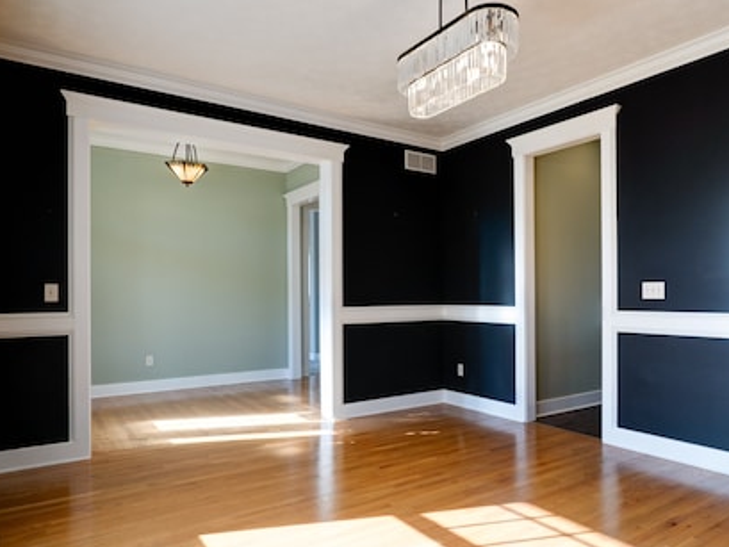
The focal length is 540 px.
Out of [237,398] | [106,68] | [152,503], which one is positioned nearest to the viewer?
[152,503]

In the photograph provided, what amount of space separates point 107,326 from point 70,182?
2687mm

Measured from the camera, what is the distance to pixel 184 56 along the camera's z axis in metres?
3.83

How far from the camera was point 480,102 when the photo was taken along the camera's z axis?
14.7ft

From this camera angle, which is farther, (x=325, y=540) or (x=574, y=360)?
(x=574, y=360)

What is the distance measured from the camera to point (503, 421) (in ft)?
15.2

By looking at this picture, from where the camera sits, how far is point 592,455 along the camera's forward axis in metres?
3.55

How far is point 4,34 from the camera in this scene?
3644 millimetres

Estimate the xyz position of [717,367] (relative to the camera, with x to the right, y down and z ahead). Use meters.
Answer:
(2.24, 0.60, 3.12)

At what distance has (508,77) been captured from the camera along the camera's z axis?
12.8ft

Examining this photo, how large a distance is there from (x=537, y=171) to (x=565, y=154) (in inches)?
18.5

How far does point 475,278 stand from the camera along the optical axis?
521 cm

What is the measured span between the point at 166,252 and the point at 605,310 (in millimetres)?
4975

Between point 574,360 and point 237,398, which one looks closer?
point 574,360

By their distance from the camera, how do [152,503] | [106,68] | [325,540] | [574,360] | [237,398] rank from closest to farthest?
[325,540] → [152,503] → [106,68] → [574,360] → [237,398]

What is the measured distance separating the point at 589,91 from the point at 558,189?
1170 mm

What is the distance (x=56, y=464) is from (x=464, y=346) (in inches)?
134

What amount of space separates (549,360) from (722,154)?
95.1 inches

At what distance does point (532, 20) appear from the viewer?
122 inches

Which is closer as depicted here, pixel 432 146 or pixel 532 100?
pixel 532 100

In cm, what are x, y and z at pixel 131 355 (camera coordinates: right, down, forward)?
(-256, 93, 639)

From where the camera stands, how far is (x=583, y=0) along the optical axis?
284 cm

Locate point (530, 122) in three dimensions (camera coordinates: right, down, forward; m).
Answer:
(1.47, -1.33, 4.59)
